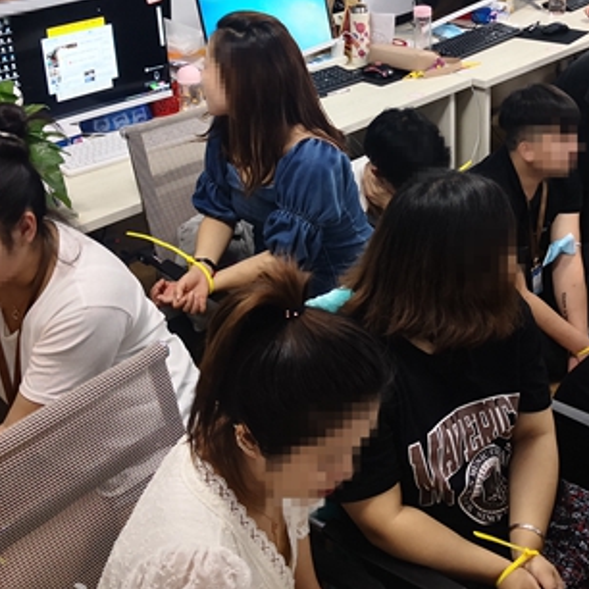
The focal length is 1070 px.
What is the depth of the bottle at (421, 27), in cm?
388.7
